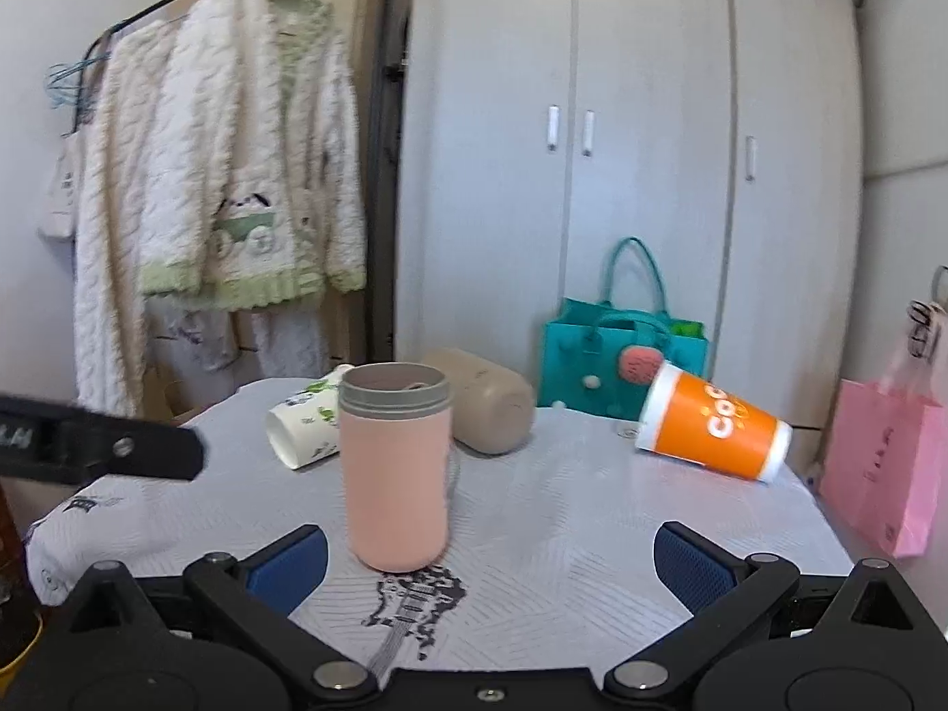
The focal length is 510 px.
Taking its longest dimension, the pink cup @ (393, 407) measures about 0.117 m.
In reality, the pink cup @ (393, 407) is 0.055 m wide.
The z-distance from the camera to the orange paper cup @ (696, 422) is 0.417 m.
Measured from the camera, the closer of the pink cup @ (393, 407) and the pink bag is the pink cup.
